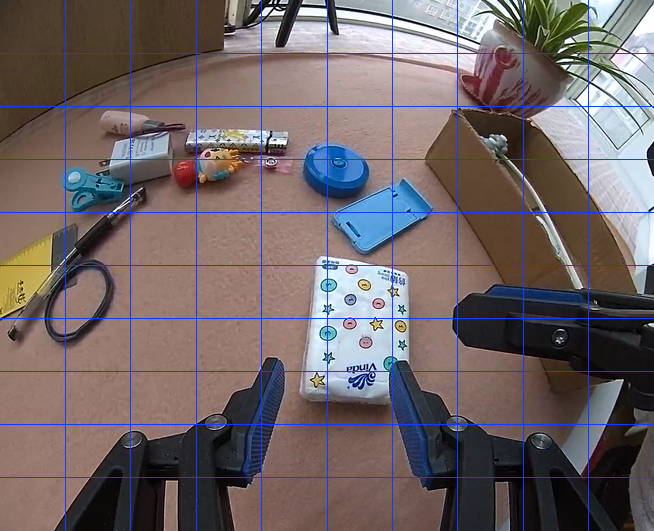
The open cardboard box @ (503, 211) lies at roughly 194 millimetres from the camera.
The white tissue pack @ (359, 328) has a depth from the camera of 141 millimetres.
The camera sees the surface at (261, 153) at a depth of 215 millimetres.
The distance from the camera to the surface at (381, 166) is 241 millimetres.
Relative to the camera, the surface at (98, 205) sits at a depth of 168 millimetres.
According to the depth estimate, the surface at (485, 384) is 172 millimetres from the camera.
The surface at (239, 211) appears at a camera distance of 189 millimetres.
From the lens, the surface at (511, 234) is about 194 millimetres away.
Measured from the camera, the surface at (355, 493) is 126 millimetres away.
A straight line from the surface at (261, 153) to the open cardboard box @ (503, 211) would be 190 millimetres long.
